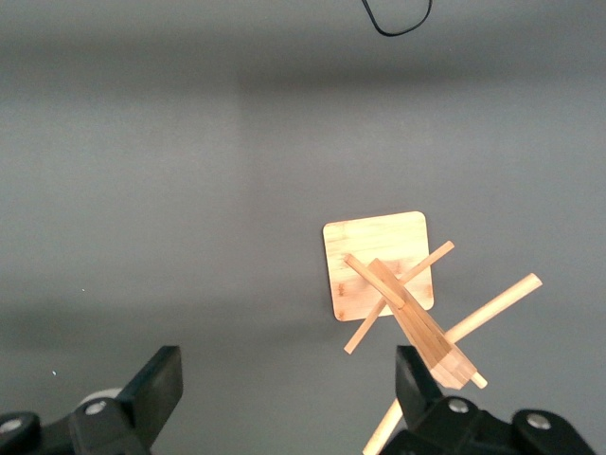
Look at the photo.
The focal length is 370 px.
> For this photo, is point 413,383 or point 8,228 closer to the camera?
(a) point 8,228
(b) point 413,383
b
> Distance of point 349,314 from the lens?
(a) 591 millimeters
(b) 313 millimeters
a
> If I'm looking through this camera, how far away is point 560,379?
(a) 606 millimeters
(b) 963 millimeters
a
